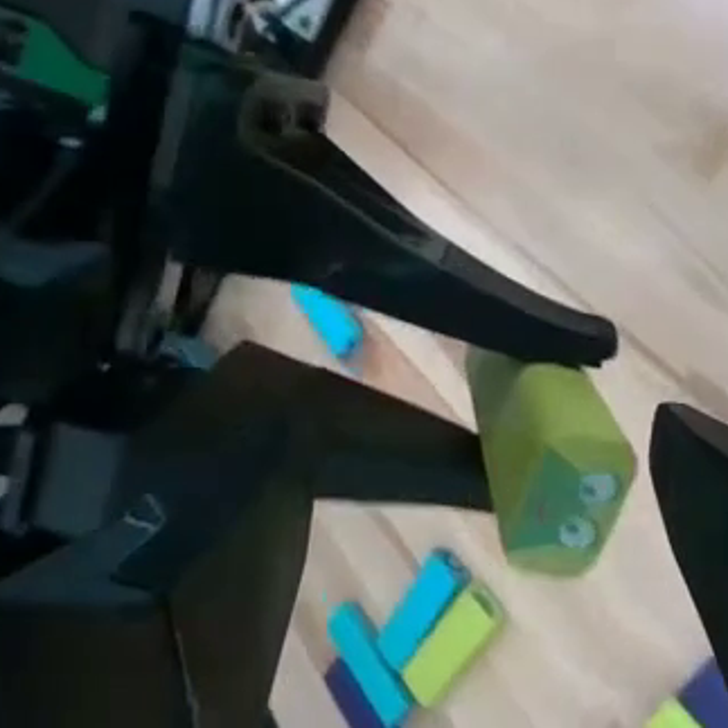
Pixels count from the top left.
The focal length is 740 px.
To touch the purple block at pixel column 341, row 675, the robot must shift its gripper 67 millimetres to the left, 317 millimetres down and 256 millimetres forward.
Projected onto the approach axis, the distance from the fingertips to the yellow-green block at pixel column 472, row 618 comes to 219 millimetres.
